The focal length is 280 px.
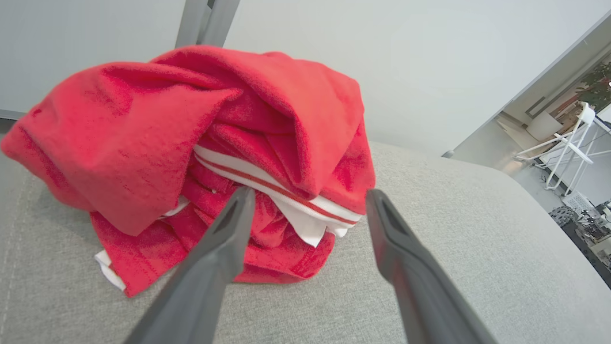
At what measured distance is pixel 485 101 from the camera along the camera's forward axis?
37.30 inches

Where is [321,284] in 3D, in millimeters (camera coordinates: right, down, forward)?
(13, 92, 231)

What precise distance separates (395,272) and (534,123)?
4.775m

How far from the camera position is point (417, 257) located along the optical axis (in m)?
0.076

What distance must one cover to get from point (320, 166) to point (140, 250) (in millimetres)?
132

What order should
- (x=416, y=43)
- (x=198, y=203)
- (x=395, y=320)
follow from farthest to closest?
(x=416, y=43) → (x=395, y=320) → (x=198, y=203)

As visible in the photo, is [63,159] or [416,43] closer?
[63,159]

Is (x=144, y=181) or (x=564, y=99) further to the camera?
(x=564, y=99)

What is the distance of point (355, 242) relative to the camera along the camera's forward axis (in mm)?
283

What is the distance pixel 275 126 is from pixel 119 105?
80 mm

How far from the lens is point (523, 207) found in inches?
26.55

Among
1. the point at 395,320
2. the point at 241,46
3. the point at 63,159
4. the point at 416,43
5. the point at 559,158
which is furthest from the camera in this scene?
the point at 559,158

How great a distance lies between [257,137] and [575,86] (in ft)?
14.864

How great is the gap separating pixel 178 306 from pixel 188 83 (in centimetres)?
11.4

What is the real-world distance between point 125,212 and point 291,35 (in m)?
0.516

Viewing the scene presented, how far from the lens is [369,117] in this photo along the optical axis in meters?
0.819

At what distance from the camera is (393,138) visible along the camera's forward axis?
0.943 metres

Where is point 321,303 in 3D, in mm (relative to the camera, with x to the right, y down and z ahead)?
(12, 103, 219)

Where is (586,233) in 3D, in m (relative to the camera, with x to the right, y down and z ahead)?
(1.742, 0.378, 1.712)

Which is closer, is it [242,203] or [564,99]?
[242,203]

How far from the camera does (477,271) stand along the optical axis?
0.360m

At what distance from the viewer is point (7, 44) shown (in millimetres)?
410

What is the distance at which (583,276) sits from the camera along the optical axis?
58.1 cm
